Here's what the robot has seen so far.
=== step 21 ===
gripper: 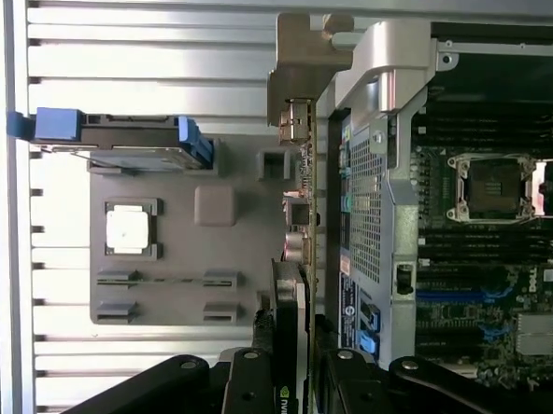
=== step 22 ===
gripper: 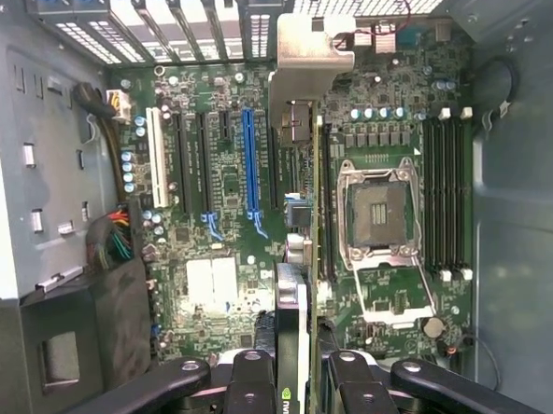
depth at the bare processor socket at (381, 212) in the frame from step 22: 13.5 inches
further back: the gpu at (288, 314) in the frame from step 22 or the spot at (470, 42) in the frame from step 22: The spot at (470, 42) in the frame from step 22
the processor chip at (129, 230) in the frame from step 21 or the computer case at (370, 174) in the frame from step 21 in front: The computer case
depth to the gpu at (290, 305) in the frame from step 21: 5.3 inches
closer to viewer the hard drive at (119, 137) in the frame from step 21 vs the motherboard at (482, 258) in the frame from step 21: The hard drive
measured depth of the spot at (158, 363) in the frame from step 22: 13.5 inches
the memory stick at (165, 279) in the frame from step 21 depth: 15.4 inches
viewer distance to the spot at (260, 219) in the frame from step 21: 15.7 inches
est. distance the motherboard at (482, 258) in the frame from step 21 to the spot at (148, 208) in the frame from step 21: 14.2 inches
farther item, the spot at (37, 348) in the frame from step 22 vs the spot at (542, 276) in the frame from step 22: The spot at (542, 276) in the frame from step 22
